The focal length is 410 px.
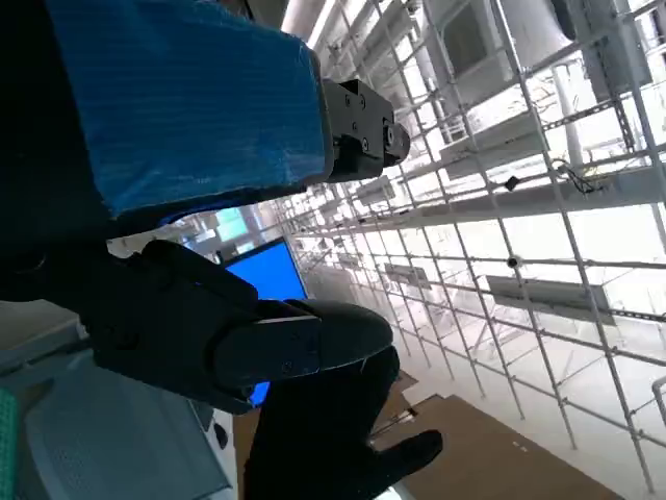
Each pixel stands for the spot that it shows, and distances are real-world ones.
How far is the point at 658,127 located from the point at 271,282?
2138 mm

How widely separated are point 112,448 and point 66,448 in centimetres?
10.4

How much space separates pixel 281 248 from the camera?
1358 mm

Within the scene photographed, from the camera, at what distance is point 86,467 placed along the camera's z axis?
3.346 feet

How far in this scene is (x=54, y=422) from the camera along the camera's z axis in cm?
99.0

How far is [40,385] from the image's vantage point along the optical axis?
3.223 ft

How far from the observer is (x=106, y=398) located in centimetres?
103.2

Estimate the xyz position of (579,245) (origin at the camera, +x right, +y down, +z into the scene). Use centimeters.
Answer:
(170.8, -5.1, 279.6)

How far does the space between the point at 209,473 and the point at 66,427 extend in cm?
38.5

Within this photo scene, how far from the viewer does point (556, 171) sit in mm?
2652

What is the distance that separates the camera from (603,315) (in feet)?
9.122

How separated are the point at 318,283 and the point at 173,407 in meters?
4.725

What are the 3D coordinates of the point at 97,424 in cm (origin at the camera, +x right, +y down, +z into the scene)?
(-59.4, 43.5, 102.4)

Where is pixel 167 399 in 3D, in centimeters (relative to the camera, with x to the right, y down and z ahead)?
(-43.9, 39.1, 108.2)

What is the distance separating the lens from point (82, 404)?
3.321 feet

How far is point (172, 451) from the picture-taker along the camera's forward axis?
3.573 ft
